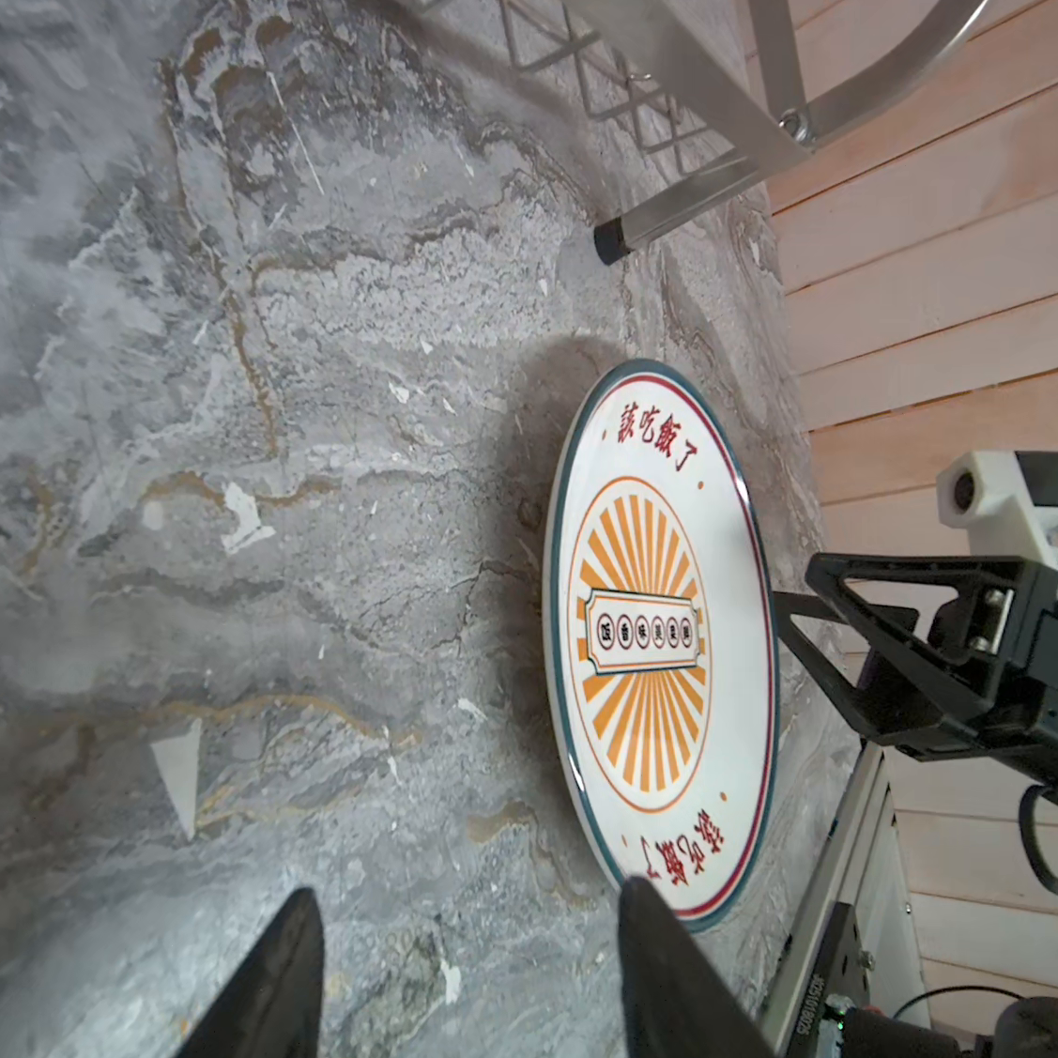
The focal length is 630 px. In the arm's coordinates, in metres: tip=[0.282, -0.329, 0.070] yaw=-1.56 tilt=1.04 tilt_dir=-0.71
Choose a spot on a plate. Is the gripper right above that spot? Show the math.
Plate: at (661, 638)
Going straight down, the gripper lands at: (277, 858)
Gap right in the image ≈ 0.171 m
Gap up in the image ≈ 0.055 m
Image right, in the arm's axes = (cos(yaw), sin(yaw)) = (cos(-1.56), sin(-1.56)) = (0.011, -1.000)
Image up, in the arm's axes = (-sin(yaw), cos(yaw)) = (1.000, 0.011)
Move = gap right × image right + gap up × image up = 0.171 × (0.011, -1.000) + 0.055 × (1.000, 0.011) = (0.057, -0.170) m
Goal = tip + move = (0.282, -0.329) + (0.057, -0.170) = (0.339, -0.499) m
Distance to move = √(0.057² + (-0.170)²) = 0.179 m
Lined up (within 0.02 m)? 0.179 ≥ 0.02, so no
